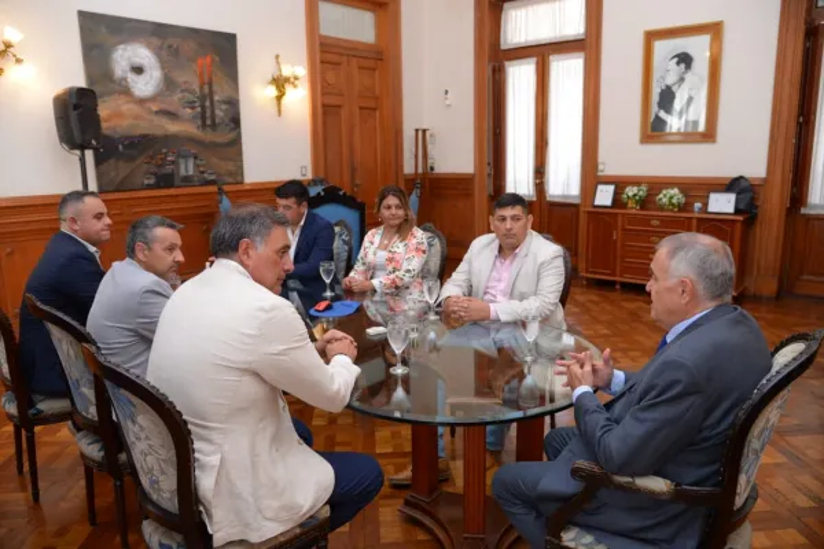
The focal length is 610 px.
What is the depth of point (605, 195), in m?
6.402
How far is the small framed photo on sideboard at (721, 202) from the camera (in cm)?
564.1
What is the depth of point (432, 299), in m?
2.629
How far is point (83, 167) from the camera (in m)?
4.725
